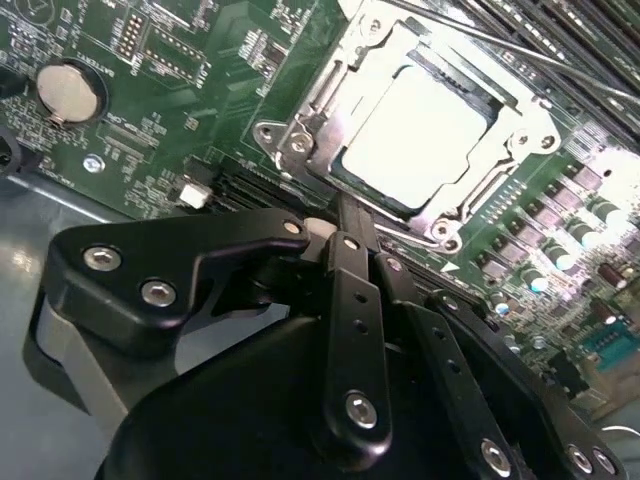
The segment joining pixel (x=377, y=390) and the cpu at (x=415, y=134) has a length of 4 inches.
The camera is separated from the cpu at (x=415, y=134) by 6 inches.
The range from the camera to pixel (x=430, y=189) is 6 inches.
